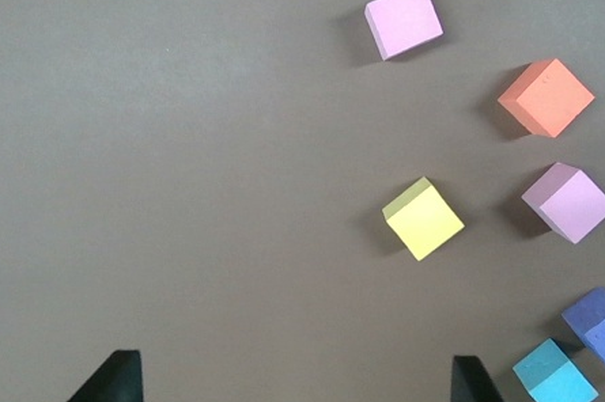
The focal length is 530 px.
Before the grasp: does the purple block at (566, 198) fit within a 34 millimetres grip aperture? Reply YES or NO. NO.
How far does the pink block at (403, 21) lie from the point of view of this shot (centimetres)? Around 54.2 centimetres.
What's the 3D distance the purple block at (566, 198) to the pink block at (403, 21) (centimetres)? That's roughly 25.9 centimetres.
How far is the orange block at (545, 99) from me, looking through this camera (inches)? About 21.7 inches.
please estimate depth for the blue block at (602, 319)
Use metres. About 0.594 metres from the camera.
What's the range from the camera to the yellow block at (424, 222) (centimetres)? 57.6 centimetres.
